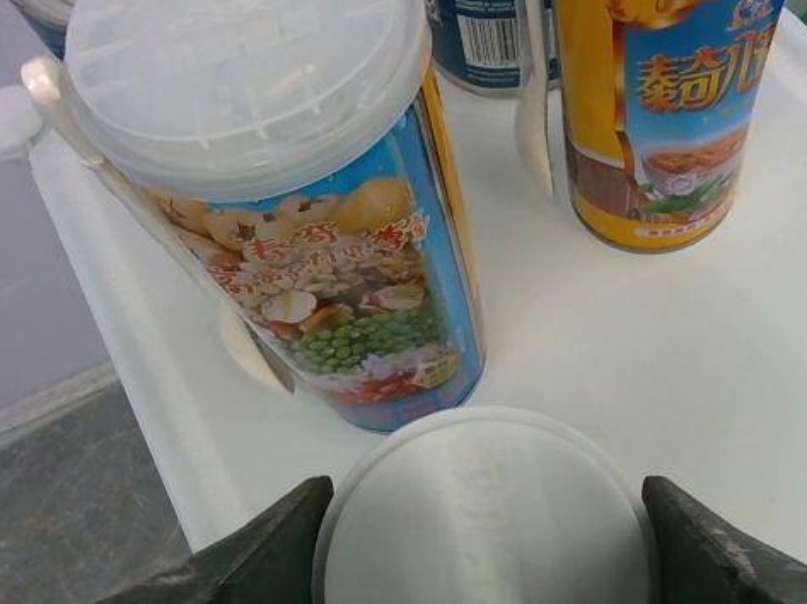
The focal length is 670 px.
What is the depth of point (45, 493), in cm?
57.1
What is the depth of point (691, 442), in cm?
22.6
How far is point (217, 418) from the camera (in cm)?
24.0
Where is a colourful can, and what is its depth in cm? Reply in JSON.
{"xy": [662, 63], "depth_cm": 16.7}
